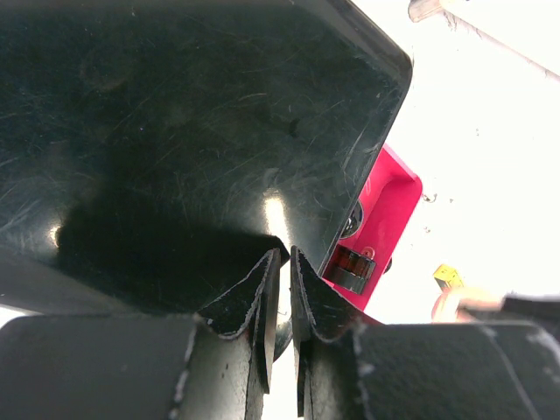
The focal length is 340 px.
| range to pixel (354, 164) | 17.7 centimetres |
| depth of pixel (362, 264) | 29.0 centimetres |
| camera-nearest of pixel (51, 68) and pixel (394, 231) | pixel (51, 68) |
